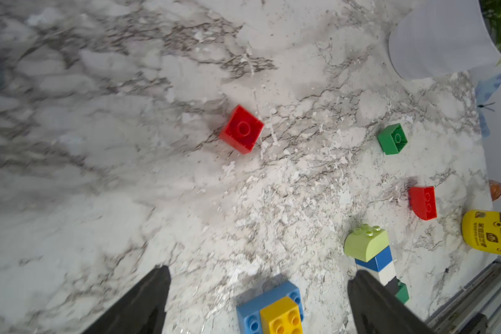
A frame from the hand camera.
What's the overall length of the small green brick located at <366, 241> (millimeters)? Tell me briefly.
Looks like 53 millimetres.

